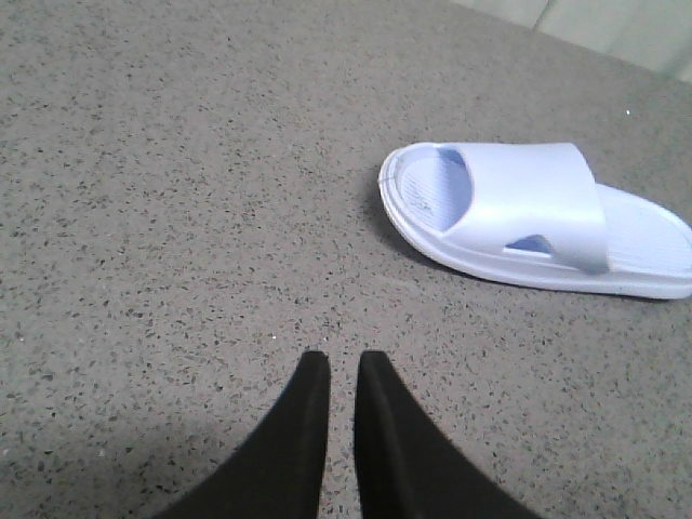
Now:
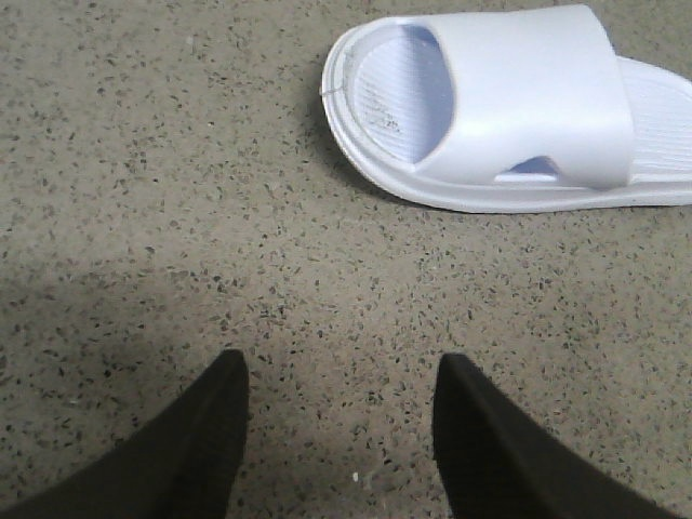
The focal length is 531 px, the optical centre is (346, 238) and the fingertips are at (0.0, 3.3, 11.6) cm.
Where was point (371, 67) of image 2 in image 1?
[414, 171]
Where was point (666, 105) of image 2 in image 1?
[644, 222]
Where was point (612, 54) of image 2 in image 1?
[591, 176]
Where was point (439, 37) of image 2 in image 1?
[464, 155]
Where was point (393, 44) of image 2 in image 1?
[430, 161]
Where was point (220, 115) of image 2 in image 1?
[305, 193]
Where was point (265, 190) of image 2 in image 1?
[332, 244]
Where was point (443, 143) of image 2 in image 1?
[464, 217]
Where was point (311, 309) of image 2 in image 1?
[360, 328]
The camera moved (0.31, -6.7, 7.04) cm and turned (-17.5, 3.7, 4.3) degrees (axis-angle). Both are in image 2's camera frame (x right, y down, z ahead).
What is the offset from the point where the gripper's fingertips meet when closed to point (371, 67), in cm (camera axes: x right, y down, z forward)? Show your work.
Match in image 1: (414, 171)
Lens distortion: small
Corrected for the turn = (414, 171) rotated by (17.5, -3.7, -4.3) degrees = (372, -9)
Parallax in y = -9 - 67 = -76 px
Pixels from centre = -9 - 238 = -247 px
Depth = (focal length × move down - pixels from centre × move ahead) / parallax = (531 × (-6.7) - (-247) × 7.04) / (-76) = (-3557.7 - (-1738.88)) / (-76) = -1818.82 / (-76) = 23.9 cm
Right of the camera = (x - centre x) × depth / focal length = (371 - 346) × 23.9 / 531 = 1.1 cm
Down from the camera = (y - centre y) × depth / focal length = (67 - 238) × 23.9 / 531 = -7.7 cm
Offset = (right, down, depth) - fingertips = (1.1, -7.7, 23.9) - (0.0, 3.3, 11.6) = (1.1, -11.0, 12.3) cm
Would closing now pinch that exact spot? no
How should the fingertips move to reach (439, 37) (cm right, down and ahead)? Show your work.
Match in image 1: (464, 155)
Lens distortion: small
Corrected for the turn = (464, 155) rotated by (17.5, -3.7, -4.3) degrees = (425, -32)
Parallax in y = -32 - 37 = -69 px
Pixels from centre = -32 - 238 = -270 px
Depth = (focal length × move down - pixels from centre × move ahead) / parallax = (531 × (-6.7) - (-270) × 7.04) / (-69) = (-3557.7 - (-1900.8)) / (-69) = -1656.9 / (-69) = 24.0 cm
Right of the camera = (x - centre x) × depth / focal length = (439 - 346) × 24.0 / 531 = 4.2 cm
Down from the camera = (y - centre y) × depth / focal length = (37 - 238) × 24.0 / 531 = -9.1 cm
Offset = (right, down, depth) - fingertips = (4.2, -9.1, 24.0) - (0.0, 3.3, 11.6) = (4.2, -12.4, 12.4) cm
Would closing now pinch that exact spot? no
